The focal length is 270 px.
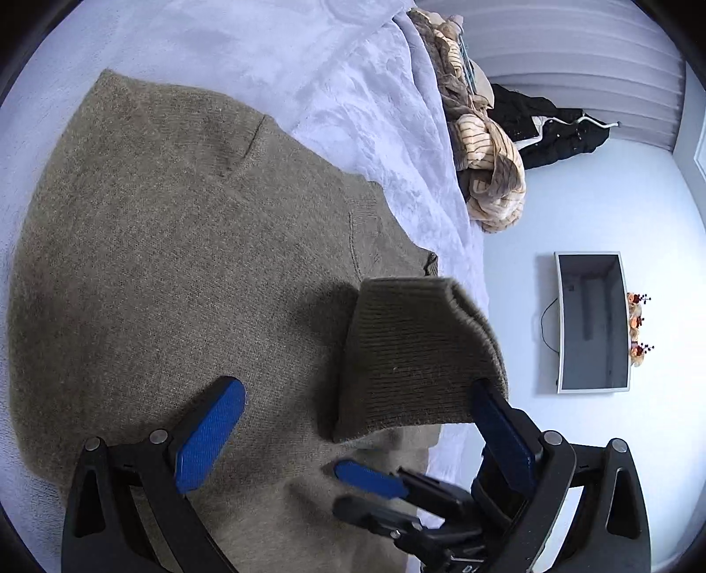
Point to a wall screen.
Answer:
(591,322)

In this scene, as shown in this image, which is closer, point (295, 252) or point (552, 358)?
point (295, 252)

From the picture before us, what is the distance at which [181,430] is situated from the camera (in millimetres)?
69

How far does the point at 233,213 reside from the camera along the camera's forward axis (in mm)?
113

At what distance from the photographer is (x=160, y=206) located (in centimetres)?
8.4

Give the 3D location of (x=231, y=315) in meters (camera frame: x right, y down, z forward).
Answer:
(-0.055, 0.006, 0.114)

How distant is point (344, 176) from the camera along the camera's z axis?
18.5 cm

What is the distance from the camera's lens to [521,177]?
19.09 inches

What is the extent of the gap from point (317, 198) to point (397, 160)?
0.150m

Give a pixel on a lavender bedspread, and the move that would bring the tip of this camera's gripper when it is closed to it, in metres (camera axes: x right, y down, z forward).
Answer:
(353,88), offset (-0.001, -0.246, 0.080)

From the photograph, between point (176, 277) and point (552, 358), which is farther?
point (552, 358)

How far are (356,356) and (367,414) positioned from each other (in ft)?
0.117

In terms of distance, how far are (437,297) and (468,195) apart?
1.773 feet

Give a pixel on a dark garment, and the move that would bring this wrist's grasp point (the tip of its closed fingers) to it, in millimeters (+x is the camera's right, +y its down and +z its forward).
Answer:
(552,132), offset (1284, -1136, 1040)

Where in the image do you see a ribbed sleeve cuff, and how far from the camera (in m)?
[415, 353], 0.134 m

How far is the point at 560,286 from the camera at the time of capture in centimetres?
112.9

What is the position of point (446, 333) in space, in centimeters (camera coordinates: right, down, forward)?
(4.3, 1.5, 12.2)

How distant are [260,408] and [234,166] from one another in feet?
0.397

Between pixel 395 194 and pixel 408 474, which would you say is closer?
pixel 408 474

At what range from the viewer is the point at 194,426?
0.241 feet

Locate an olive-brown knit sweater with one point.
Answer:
[177,247]

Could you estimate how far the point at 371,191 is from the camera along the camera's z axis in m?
0.207
